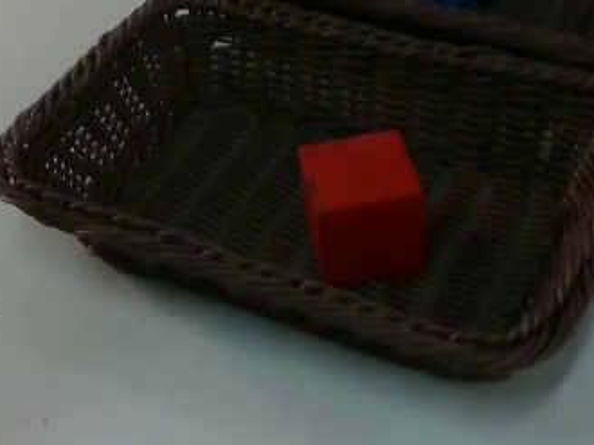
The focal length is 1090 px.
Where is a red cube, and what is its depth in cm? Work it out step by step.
Location: (360, 181)
Edges: (352, 138), (378, 278)
Span in the image = sqrt((378 - 352)^2 + (278 - 138)^2) = 142 px
Actual span: about 6.7 cm
Depth = focal length * actual span / span in the image = 1090 * 6.7 / 142 = 51.4 cm
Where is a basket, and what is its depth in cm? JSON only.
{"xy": [157, 154], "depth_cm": 60.5}
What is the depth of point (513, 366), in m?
0.443
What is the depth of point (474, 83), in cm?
55.9
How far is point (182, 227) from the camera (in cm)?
56.4
